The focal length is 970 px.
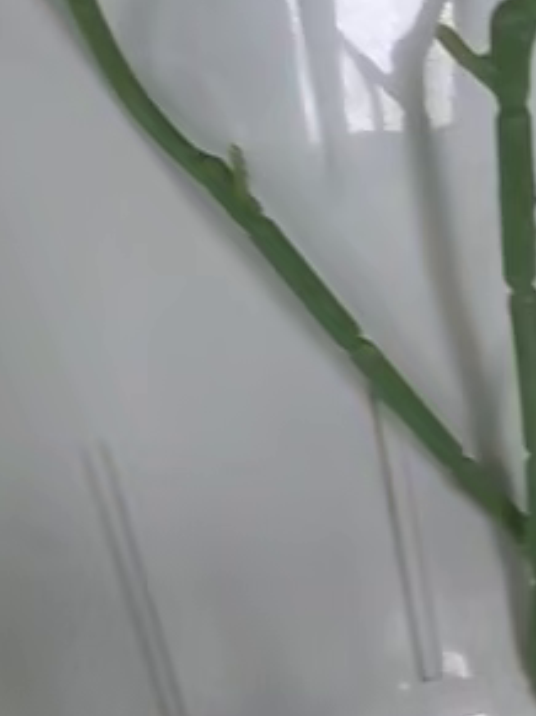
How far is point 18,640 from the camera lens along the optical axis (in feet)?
0.670

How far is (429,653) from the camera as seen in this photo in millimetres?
214

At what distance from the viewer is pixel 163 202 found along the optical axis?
18.7 centimetres

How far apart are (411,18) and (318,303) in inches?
2.06

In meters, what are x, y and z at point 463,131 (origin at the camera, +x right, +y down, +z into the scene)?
(0.036, -0.041, 0.189)

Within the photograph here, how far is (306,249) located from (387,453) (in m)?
0.045

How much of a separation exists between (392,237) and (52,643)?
0.365 feet

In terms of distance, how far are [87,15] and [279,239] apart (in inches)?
1.98

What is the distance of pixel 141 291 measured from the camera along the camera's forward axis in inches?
7.49

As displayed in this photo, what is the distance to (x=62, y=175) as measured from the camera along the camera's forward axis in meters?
0.184

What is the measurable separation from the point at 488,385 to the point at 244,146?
0.068 metres

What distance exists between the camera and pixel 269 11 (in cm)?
18.1

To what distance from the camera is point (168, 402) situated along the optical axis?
19.6 cm

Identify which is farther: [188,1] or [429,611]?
[429,611]

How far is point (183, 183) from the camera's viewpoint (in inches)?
7.36

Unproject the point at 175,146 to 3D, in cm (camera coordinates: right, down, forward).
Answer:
(-1.7, -3.8, 18.3)

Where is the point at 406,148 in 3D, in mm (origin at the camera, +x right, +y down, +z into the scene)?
(26, -38, 189)

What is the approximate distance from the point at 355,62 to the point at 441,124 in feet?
0.064

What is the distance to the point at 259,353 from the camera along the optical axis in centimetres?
19.5
